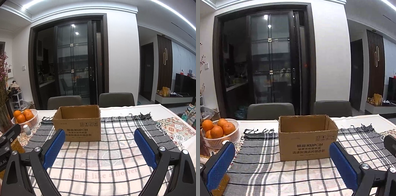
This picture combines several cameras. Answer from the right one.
[request] Distance of the checked cloth at (283, 184) from the lens?
[reply] 0.31 metres
[request] Work out how far the open brown cardboard box at (307, 140) is from the camera's viewpoint.
[reply] 0.40 metres
[request] Range to the surface at (239, 52)?
[reply] 1.82 metres
